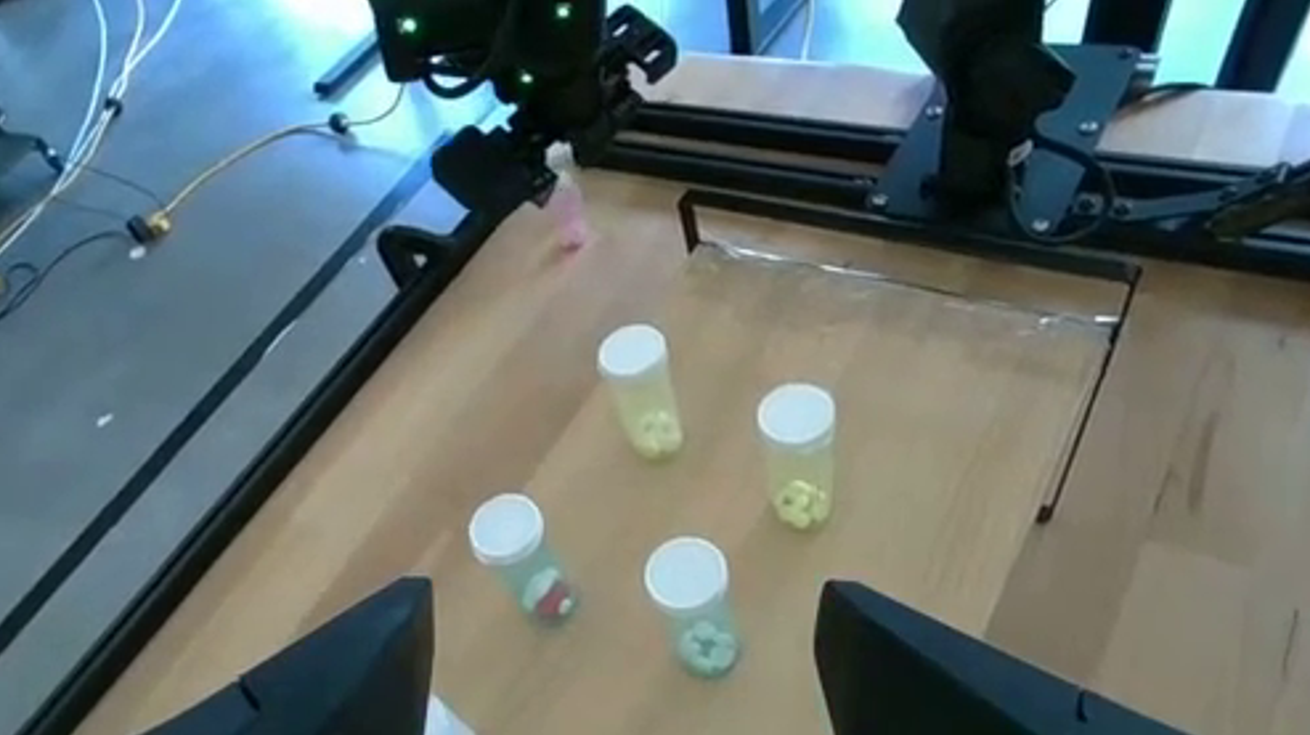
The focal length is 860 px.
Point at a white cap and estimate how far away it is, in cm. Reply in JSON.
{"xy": [505, 529], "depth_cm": 30.6}
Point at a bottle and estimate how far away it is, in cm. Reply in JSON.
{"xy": [635, 346], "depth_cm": 33.8}
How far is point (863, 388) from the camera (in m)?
0.371
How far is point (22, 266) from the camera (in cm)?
275.9
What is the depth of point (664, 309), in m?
0.433
